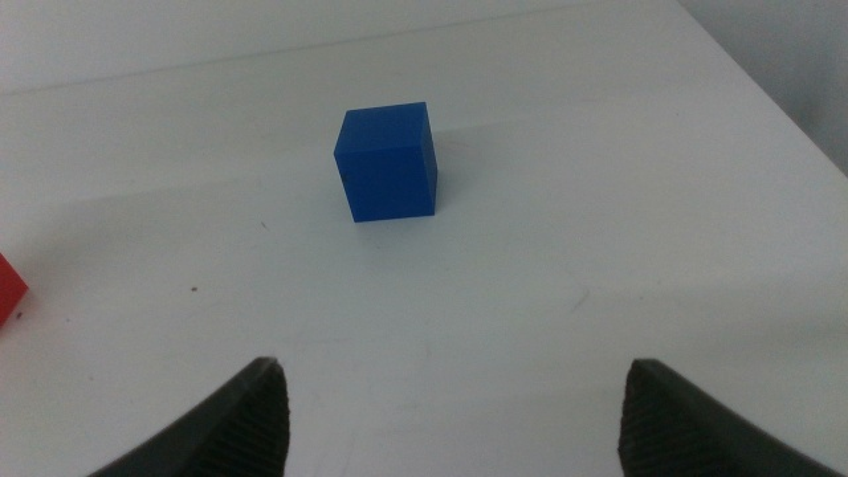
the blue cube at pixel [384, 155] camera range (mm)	334
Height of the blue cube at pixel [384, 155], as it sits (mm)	50
